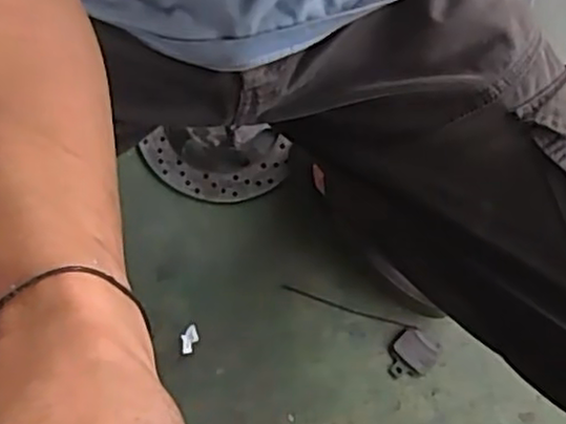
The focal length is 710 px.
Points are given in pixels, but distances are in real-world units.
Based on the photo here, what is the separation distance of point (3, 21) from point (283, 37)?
0.198 m

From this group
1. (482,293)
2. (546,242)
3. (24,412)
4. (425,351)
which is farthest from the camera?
(425,351)

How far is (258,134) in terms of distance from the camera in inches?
33.67

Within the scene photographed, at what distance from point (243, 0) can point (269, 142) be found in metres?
0.426

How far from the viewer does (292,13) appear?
440 millimetres

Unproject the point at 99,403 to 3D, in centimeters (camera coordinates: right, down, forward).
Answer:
(-3.9, 4.1, 15.4)

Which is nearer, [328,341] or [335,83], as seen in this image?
[335,83]

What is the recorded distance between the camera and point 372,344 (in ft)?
2.675

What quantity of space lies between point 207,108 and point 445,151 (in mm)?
159

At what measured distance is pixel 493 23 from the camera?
1.501 feet

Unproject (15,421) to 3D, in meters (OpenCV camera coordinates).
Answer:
(-0.055, 0.043, 0.149)

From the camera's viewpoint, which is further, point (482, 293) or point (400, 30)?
point (482, 293)

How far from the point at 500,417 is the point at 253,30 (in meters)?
0.546

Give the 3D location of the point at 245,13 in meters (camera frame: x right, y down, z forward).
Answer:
(-0.023, -0.120, 0.431)

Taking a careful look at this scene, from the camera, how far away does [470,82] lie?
44.9cm

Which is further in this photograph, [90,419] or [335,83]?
[335,83]

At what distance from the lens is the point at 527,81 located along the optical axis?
446mm

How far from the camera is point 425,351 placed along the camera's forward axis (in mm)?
798

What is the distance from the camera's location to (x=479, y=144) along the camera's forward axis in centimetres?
45.1

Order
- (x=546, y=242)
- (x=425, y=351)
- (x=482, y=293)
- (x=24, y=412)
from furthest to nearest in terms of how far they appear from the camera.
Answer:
1. (x=425, y=351)
2. (x=482, y=293)
3. (x=546, y=242)
4. (x=24, y=412)

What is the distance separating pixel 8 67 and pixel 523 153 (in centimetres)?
30.6

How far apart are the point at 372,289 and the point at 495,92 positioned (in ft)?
1.386

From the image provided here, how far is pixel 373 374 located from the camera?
31.65 inches
